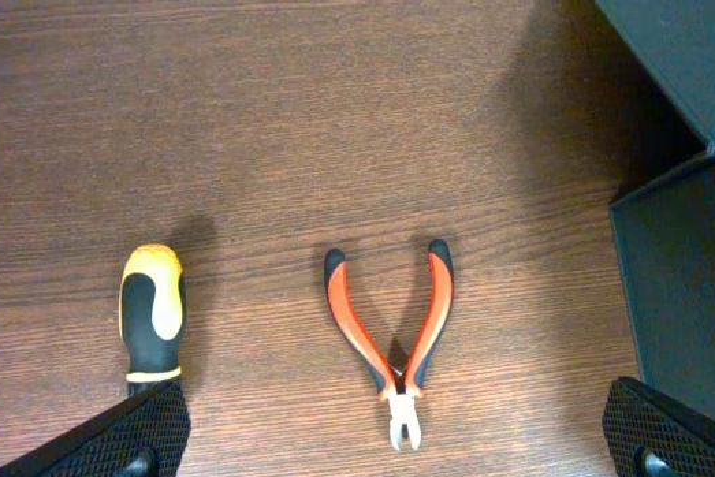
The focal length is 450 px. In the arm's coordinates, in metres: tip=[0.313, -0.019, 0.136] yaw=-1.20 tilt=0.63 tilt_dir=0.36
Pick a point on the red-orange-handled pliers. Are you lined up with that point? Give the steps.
Red-orange-handled pliers: pixel (399, 387)
Spot straight below the gripper: (394, 356)
Gap right in the picture ≈ 0.003 m
Gap up in the picture ≈ -0.015 m
Picture right, in the arm's axes = (cos(yaw), sin(yaw)) = (cos(-1.20), sin(-1.20)) = (0.362, -0.932)
Picture up, in the arm's axes = (-sin(yaw), cos(yaw)) = (0.932, 0.362)
Move = gap right * picture right + gap up * picture up = 0.003 * (0.362, -0.932) + (-0.015) * (0.932, 0.362) = (-0.013, -0.008) m
Target = tip + move = (0.313, -0.019) + (-0.013, -0.008) = (0.300, -0.027) m
Distance to move = sqrt((-0.013)^2 + (-0.008)^2) = 0.015 m
Lined up (within 0.02 m)? 0.015 < 0.02, so yes
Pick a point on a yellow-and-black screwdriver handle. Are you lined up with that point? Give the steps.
Yellow-and-black screwdriver handle: pixel (153, 287)
Spot straight below the gripper: (394, 356)
Gap right in the picture ≈ -0.116 m
Gap up in the picture ≈ 0.033 m
Picture right, in the arm's axes = (cos(yaw), sin(yaw)) = (cos(-1.20), sin(-1.20)) = (0.362, -0.932)
Picture up, in the arm's axes = (-sin(yaw), cos(yaw)) = (0.932, 0.362)
Move = gap right * picture right + gap up * picture up = -0.116 * (0.362, -0.932) + 0.033 * (0.932, 0.362) = (-0.011, 0.120) m
Target = tip + move = (0.313, -0.019) + (-0.011, 0.120) = (0.302, 0.101) m
Distance to move = sqrt((-0.011)^2 + 0.120^2) = 0.121 m
Lined up (within 0.02 m)? 0.121 >= 0.02, so no
